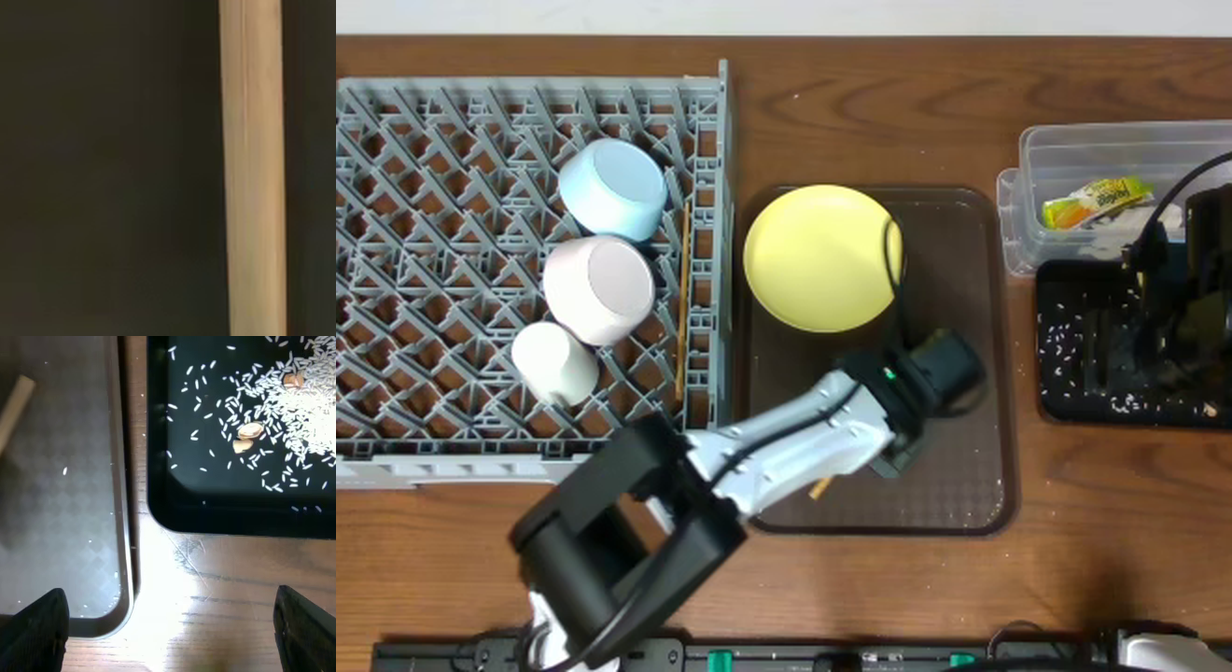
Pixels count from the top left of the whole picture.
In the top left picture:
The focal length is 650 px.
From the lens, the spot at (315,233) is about 3.6 in away.
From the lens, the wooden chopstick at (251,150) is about 3.5 in away.
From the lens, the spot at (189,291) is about 3.8 in away.
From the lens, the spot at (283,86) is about 3.5 in away.
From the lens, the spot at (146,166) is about 3.7 in away.
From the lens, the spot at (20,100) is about 3.9 in away.
